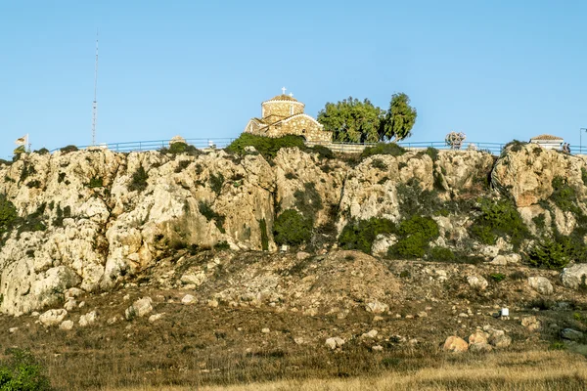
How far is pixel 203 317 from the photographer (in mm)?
40000

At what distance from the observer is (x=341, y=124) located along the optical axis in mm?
78562

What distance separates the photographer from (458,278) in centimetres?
4431

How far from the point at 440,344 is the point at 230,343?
426 inches

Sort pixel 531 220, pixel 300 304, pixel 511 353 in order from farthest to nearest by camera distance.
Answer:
pixel 531 220
pixel 300 304
pixel 511 353

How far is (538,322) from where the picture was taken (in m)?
37.2

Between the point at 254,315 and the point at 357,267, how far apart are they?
25.4ft

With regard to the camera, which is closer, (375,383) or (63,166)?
(375,383)

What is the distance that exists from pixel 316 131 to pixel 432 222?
70.2ft

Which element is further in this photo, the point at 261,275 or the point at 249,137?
the point at 249,137

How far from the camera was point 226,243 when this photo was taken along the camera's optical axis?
5331 centimetres

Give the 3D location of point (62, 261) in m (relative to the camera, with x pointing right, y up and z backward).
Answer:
(-16.85, -4.81, -49.53)

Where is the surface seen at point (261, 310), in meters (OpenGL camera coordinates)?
(-1.93, -6.99, -41.34)

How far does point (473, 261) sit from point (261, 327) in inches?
866

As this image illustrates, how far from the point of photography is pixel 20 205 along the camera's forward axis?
184ft

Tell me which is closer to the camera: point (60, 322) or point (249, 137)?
point (60, 322)

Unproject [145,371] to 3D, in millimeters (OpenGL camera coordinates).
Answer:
(-6638, -7909, -30469)

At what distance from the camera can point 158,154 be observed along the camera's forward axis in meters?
59.1

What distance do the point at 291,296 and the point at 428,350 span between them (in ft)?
38.7

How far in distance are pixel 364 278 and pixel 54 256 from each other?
2290cm

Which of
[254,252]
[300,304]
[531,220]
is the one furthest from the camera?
[531,220]

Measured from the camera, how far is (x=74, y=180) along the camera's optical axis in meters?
55.5

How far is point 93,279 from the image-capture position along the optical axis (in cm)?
4894
